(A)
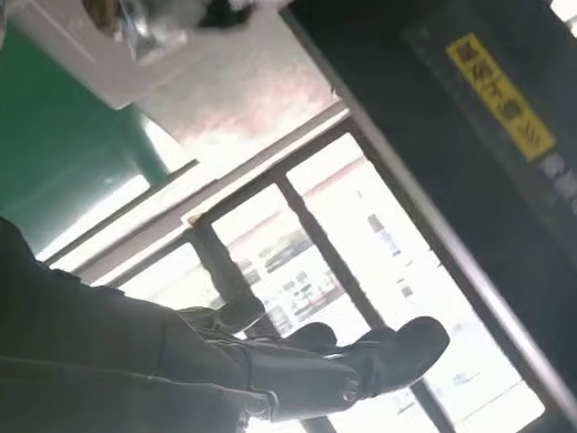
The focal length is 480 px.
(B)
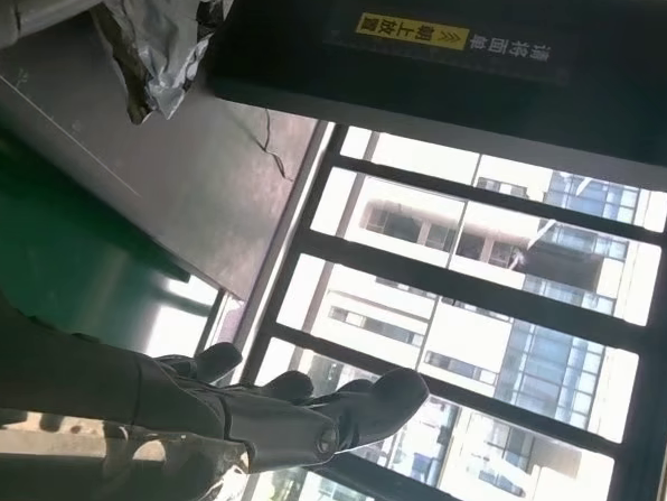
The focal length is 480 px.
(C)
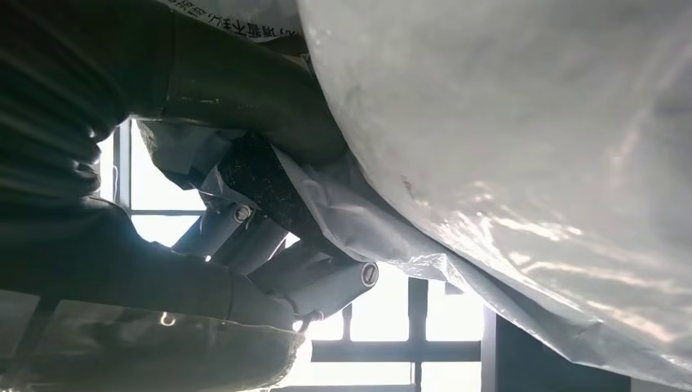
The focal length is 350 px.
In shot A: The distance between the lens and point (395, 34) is two hundred fifty-one millimetres.
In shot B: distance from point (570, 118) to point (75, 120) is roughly three hundred five millimetres
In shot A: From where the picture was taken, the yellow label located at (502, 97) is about two hundred thirty-nine millimetres away.
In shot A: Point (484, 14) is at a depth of two hundred forty millimetres.
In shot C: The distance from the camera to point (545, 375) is three hundred twenty-six millimetres.
